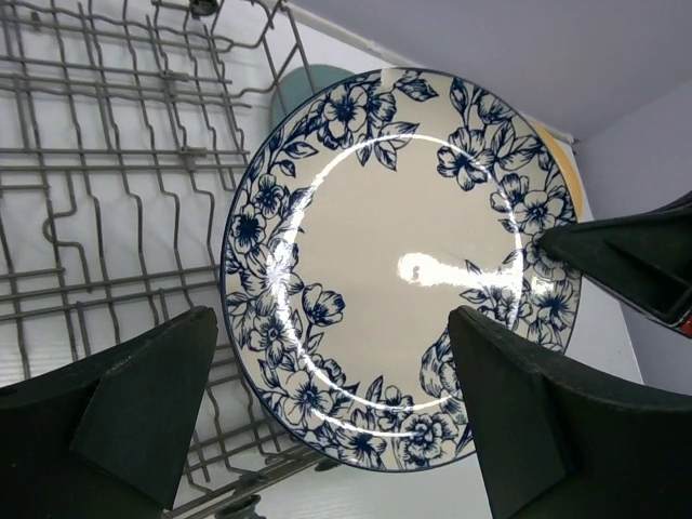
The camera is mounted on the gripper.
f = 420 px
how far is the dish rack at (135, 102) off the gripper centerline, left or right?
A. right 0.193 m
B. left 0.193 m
B
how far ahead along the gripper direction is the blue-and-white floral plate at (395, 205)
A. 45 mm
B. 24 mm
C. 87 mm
C
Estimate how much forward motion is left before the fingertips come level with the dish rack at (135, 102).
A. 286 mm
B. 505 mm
A
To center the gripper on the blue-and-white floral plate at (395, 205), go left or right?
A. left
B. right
B
